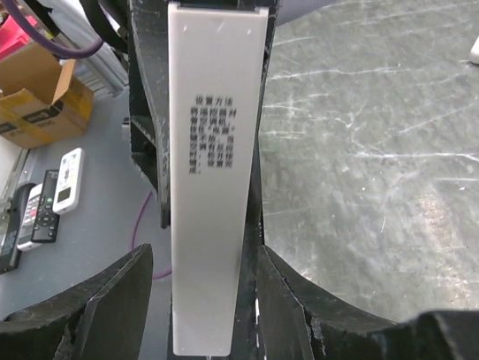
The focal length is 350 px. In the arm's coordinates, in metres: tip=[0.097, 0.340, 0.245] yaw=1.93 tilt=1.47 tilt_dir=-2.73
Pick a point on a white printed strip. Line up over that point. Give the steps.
White printed strip: at (215, 44)
Going straight down, the gripper lands at: (202, 253)
Offset right in the picture ≈ 0.039 m
Offset up in the picture ≈ 0.031 m
Picture right, in the arm's axes = (cos(yaw), sin(yaw)) = (cos(1.93), sin(1.93)) = (-0.352, 0.936)
Picture up, in the arm's axes = (-sin(yaw), cos(yaw)) = (-0.936, -0.352)
Move = offset right × picture right + offset up × picture up = 0.039 × (-0.352, 0.936) + 0.031 × (-0.936, -0.352) = (-0.043, 0.026) m
New position = tip + move = (0.097, 0.340) + (-0.043, 0.026) = (0.054, 0.366) m
Distance to move = √((-0.043)² + 0.026²) = 0.050 m
Lined up before moving (within 0.02 m)? 0.050 ≥ 0.02, so no
